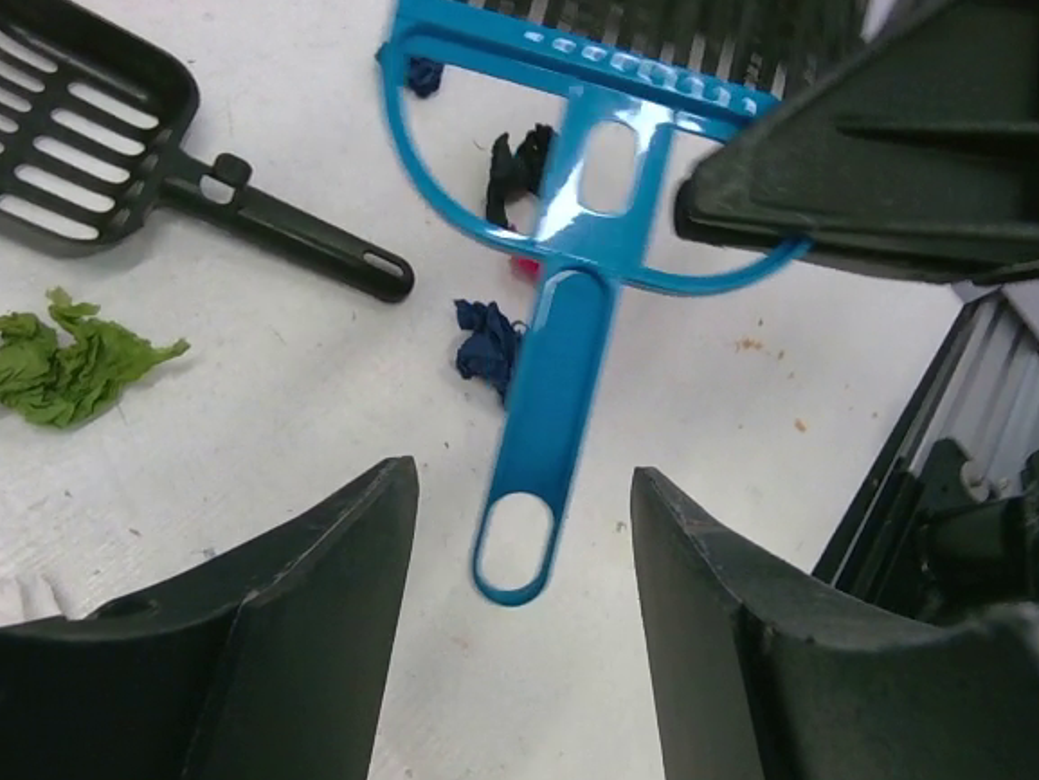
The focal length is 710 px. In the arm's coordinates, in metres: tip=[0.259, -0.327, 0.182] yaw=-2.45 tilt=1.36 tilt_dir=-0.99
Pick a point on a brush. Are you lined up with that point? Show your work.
Brush: pixel (658, 45)
Going straight down, the gripper lands at: (519, 478)
Gap right in the picture ≈ 0.009 m
Gap up in the picture ≈ 0.087 m
Picture right, in the arm's axes = (cos(yaw), sin(yaw)) = (cos(-2.45), sin(-2.45)) = (-0.770, -0.638)
Picture up, in the arm's axes = (-sin(yaw), cos(yaw)) = (0.638, -0.770)
Move = gap right × picture right + gap up × picture up = 0.009 × (-0.770, -0.638) + 0.087 × (0.638, -0.770) = (0.049, -0.073) m
New position = tip + move = (0.259, -0.327) + (0.049, -0.073) = (0.308, -0.400) m
Length of the move = √(0.049² + (-0.073)²) = 0.088 m
Lined up (within 0.02 m)? 0.088 ≥ 0.02, so no
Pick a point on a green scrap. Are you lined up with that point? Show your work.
Green scrap: pixel (62, 388)
Going straight down, the gripper lands at: (519, 478)
Gap right in the picture ≈ -0.109 m
Gap up in the picture ≈ 0.059 m
Picture right, in the arm's axes = (cos(yaw), sin(yaw)) = (cos(-2.45), sin(-2.45)) = (-0.770, -0.638)
Picture up, in the arm's axes = (-sin(yaw), cos(yaw)) = (0.638, -0.770)
Move = gap right × picture right + gap up × picture up = -0.109 × (-0.770, -0.638) + 0.059 × (0.638, -0.770) = (0.122, 0.024) m
New position = tip + move = (0.259, -0.327) + (0.122, 0.024) = (0.381, -0.303) m
Length of the move = √(0.122² + 0.024²) = 0.124 m
Lined up (within 0.02 m)? 0.124 ≥ 0.02, so no
